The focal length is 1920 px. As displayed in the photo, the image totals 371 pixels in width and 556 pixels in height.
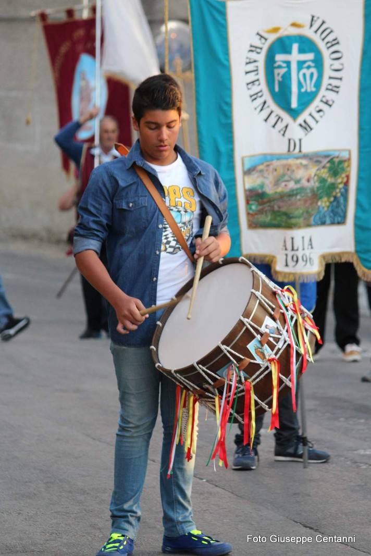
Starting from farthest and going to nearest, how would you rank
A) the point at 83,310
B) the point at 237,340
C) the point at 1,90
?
the point at 1,90, the point at 83,310, the point at 237,340

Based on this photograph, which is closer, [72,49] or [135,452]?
[135,452]

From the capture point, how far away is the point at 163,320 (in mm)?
7348

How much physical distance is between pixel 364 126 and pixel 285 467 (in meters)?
1.93

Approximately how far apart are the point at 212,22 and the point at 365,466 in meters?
2.58

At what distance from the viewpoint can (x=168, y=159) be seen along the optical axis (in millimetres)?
7559

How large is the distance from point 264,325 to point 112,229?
739mm

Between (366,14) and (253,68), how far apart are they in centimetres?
69

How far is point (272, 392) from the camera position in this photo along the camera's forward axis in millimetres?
7422

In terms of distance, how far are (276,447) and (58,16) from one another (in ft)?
69.9

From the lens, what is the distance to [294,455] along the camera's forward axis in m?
10.4

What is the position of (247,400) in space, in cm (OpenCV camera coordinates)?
(24, 47, 731)

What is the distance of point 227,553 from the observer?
765 cm

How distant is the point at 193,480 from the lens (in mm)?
9648

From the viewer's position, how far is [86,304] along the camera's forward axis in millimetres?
18391

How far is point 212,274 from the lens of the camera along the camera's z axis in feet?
24.7

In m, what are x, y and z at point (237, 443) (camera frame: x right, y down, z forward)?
(0.28, 0.90, 10.43)

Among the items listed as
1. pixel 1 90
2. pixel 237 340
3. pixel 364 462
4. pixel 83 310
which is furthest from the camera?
pixel 1 90

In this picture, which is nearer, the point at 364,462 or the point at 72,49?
the point at 364,462

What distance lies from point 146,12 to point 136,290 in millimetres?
23402

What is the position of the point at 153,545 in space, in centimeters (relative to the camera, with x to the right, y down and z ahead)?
(-13, 109, 784)

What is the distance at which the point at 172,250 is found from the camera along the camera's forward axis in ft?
24.5

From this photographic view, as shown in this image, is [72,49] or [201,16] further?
[72,49]
